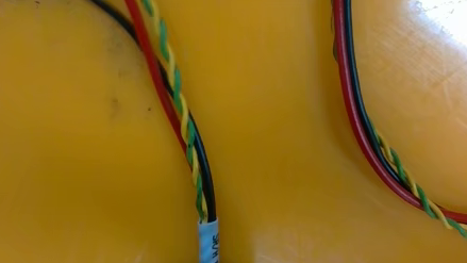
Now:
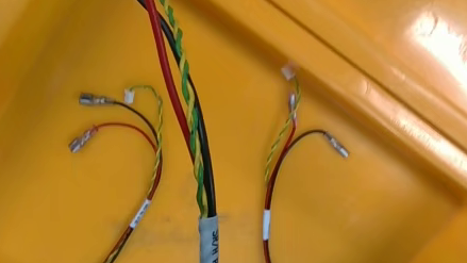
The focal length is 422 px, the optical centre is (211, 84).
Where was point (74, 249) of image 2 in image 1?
out of view
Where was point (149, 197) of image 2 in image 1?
out of view
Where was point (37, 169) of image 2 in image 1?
out of view
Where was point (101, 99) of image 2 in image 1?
out of view
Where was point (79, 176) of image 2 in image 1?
out of view
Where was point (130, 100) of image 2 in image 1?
out of view
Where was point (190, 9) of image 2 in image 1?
out of view
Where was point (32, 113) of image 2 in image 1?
out of view
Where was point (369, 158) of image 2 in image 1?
out of view
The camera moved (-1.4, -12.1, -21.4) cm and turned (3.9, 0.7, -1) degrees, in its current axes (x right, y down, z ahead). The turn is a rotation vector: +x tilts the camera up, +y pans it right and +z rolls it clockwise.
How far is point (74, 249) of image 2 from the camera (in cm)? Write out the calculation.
Match in image 1: out of view, so can't triangulate
Depth ≈ 29.3 cm
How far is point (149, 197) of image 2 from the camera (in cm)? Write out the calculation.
Match in image 1: out of view, so can't triangulate
Depth ≈ 28.4 cm
